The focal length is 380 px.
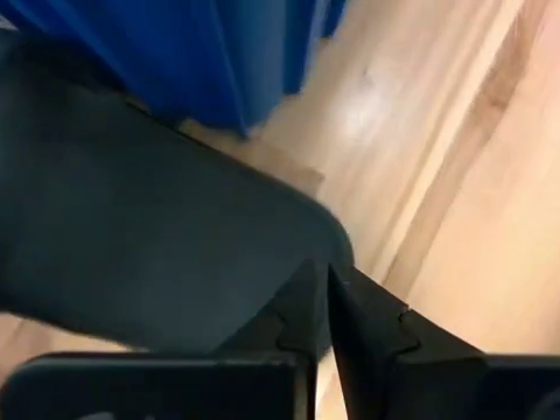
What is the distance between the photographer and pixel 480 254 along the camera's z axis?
17.5cm

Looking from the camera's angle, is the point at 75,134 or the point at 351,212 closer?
the point at 75,134

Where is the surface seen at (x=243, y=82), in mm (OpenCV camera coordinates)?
(-12, -42, 125)

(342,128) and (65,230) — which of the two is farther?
(342,128)

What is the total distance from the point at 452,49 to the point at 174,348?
0.186 meters

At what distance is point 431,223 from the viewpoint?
17.6 cm

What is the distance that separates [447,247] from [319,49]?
113mm

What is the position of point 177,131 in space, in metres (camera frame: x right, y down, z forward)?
(-0.042, -0.033, 0.160)

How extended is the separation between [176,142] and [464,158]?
13.3 centimetres

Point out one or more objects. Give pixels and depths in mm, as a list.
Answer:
- black slide (300, 238): 153 mm

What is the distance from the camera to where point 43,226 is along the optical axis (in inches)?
5.56

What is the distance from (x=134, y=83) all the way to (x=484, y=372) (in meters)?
0.137

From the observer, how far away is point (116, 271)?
0.147 meters

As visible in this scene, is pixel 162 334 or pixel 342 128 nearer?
pixel 162 334

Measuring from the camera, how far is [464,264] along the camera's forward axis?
0.175 m

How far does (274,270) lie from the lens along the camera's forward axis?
0.494 feet

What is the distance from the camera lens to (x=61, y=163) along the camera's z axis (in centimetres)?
14.4

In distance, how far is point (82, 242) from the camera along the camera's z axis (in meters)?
0.145
